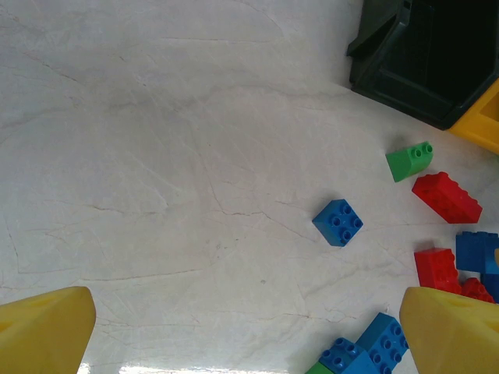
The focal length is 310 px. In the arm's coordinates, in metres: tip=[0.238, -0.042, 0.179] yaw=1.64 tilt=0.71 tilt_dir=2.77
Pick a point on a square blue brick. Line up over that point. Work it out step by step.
Square blue brick: at (475, 247)
Going straight down, the gripper lands at: (176, 265)
Error right in the picture ≈ 0.311 m
Error up in the picture ≈ 0.008 m
Picture right, in the arm's axes = (cos(yaw), sin(yaw)) = (cos(1.64), sin(1.64)) = (-0.069, 0.998)
Picture up, in the arm's axes = (-sin(yaw), cos(yaw)) = (-0.998, -0.069)
Move = error right · picture right + error up · picture up = 0.311 · (-0.069, 0.998) + 0.008 · (-0.998, -0.069) = (-0.029, 0.310) m
New position = tip + move = (0.238, -0.042) + (-0.029, 0.310) = (0.209, 0.268) m
Length of the move = √((-0.029)² + 0.310²) = 0.311 m
Already lined up (within 0.02 m)? 0.311 ≥ 0.02, so no
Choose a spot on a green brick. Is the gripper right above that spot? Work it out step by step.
Green brick: at (408, 161)
Going straight down, the gripper lands at: (176, 265)
Error right in the picture ≈ 0.217 m
Error up in the picture ≈ 0.094 m
Picture right, in the arm's axes = (cos(yaw), sin(yaw)) = (cos(1.64), sin(1.64)) = (-0.069, 0.998)
Picture up, in the arm's axes = (-sin(yaw), cos(yaw)) = (-0.998, -0.069)
Move = error right · picture right + error up · picture up = 0.217 · (-0.069, 0.998) + 0.094 · (-0.998, -0.069) = (-0.109, 0.210) m
New position = tip + move = (0.238, -0.042) + (-0.109, 0.210) = (0.129, 0.168) m
Length of the move = √((-0.109)² + 0.210²) = 0.237 m
Lined up (within 0.02 m)? 0.237 ≥ 0.02, so no
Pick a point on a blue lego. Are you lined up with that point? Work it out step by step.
Blue lego: at (337, 222)
Going straight down, the gripper lands at: (176, 265)
Error right in the picture ≈ 0.138 m
Error up in the picture ≈ 0.035 m
Picture right, in the arm's axes = (cos(yaw), sin(yaw)) = (cos(1.64), sin(1.64)) = (-0.069, 0.998)
Picture up, in the arm's axes = (-sin(yaw), cos(yaw)) = (-0.998, -0.069)
Move = error right · picture right + error up · picture up = 0.138 · (-0.069, 0.998) + 0.035 · (-0.998, -0.069) = (-0.044, 0.135) m
New position = tip + move = (0.238, -0.042) + (-0.044, 0.135) = (0.194, 0.093) m
Length of the move = √((-0.044)² + 0.135²) = 0.142 m
Lined up (within 0.02 m)? 0.142 ≥ 0.02, so no
